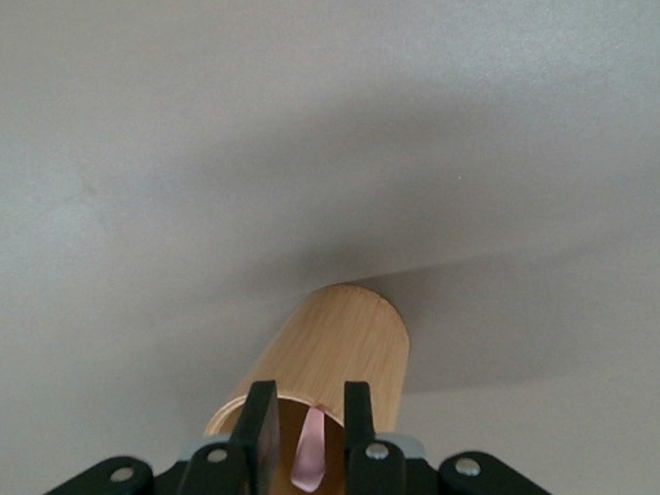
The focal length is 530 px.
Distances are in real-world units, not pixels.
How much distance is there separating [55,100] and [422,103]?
0.244 metres

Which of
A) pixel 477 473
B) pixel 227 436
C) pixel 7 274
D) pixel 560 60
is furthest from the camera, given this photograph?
pixel 7 274

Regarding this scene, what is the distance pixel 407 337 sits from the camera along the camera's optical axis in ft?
1.124

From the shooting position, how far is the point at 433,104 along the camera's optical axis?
0.300 metres

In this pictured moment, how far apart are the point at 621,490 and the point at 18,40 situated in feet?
1.613

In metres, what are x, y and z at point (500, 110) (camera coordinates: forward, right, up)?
(0.293, 0.097, 0.078)

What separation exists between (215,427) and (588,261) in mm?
225

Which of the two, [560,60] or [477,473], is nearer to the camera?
[477,473]

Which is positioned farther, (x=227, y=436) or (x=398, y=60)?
(x=398, y=60)

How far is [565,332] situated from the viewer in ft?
1.056

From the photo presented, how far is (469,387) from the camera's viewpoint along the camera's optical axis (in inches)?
13.64

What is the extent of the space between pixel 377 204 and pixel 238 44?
0.128m

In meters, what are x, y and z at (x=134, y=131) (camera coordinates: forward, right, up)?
(0.346, -0.128, 0.076)

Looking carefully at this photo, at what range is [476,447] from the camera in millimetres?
359

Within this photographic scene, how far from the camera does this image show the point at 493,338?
333mm

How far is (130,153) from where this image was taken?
0.351 m

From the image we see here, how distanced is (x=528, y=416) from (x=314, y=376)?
0.174 metres

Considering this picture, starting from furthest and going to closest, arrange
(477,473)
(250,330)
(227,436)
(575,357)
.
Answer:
(250,330) > (575,357) > (227,436) > (477,473)

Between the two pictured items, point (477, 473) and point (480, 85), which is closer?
point (477, 473)

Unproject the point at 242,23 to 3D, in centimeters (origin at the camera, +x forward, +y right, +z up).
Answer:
(31.0, -5.2, 13.4)

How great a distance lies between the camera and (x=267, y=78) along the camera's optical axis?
31.6 centimetres

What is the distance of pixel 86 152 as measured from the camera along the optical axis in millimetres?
358

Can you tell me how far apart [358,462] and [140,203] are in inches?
11.35
